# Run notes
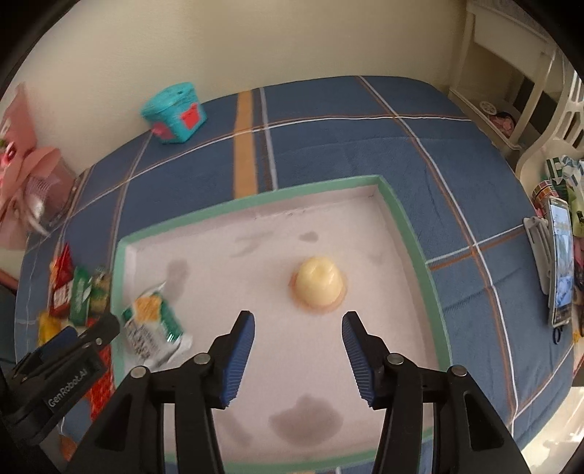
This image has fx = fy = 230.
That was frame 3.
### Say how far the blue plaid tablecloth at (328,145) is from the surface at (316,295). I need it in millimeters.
187 mm

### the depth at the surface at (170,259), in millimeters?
209 mm

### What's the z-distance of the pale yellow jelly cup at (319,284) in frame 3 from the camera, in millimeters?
151 mm

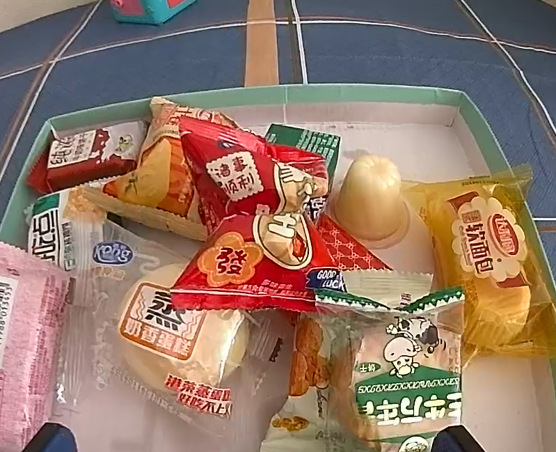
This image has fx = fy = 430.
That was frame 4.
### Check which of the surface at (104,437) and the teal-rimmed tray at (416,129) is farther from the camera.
the teal-rimmed tray at (416,129)

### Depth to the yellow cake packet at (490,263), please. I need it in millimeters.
169 mm

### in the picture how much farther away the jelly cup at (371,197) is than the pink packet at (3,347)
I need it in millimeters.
63 mm

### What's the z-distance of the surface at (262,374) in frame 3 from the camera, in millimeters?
162 mm

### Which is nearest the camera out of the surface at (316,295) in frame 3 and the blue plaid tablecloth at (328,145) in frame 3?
the surface at (316,295) in frame 3

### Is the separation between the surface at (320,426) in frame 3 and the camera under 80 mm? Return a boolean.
false

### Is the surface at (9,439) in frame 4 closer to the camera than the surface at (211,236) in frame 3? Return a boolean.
true

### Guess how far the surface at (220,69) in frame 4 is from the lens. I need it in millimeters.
327 mm

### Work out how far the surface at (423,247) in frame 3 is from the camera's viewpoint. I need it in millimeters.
189 mm

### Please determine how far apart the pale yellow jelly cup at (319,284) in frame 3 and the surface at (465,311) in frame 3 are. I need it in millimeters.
144 mm

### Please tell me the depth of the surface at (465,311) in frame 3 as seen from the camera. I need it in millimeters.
160 mm

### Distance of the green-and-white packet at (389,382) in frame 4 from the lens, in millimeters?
140 mm

